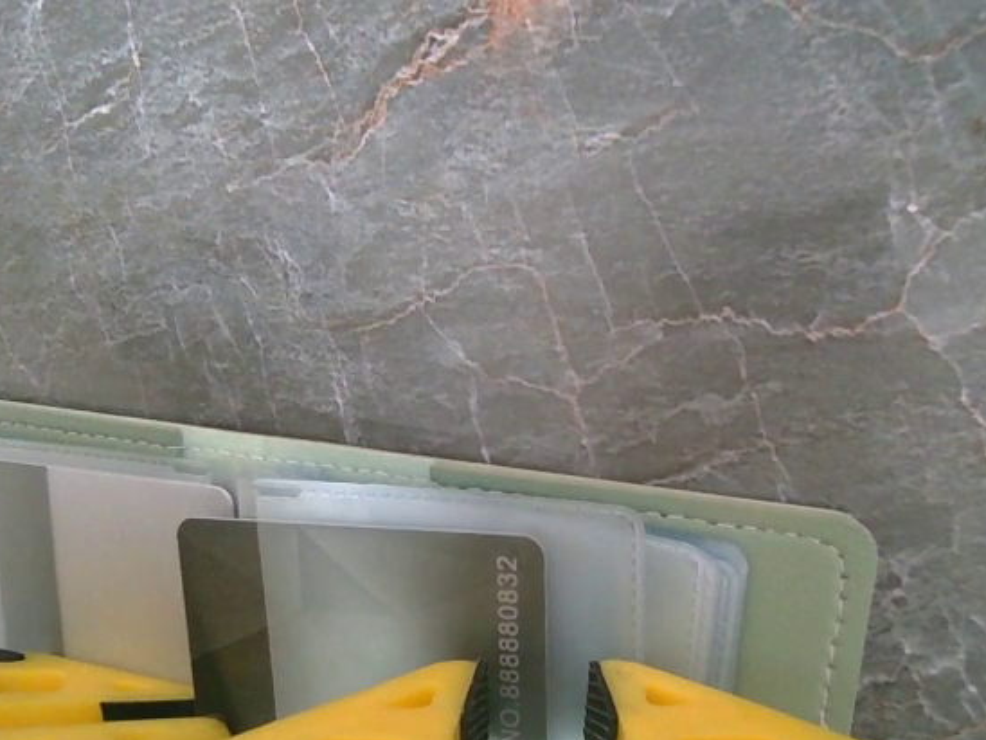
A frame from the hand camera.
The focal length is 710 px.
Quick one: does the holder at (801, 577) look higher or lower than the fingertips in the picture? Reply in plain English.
In the picture, the holder at (801, 577) appears higher than the fingertips.
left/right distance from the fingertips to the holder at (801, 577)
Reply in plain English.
About 3.1 centimetres to the right, I think.
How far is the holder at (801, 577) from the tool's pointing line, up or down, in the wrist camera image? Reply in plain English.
It's 1.9 centimetres up.
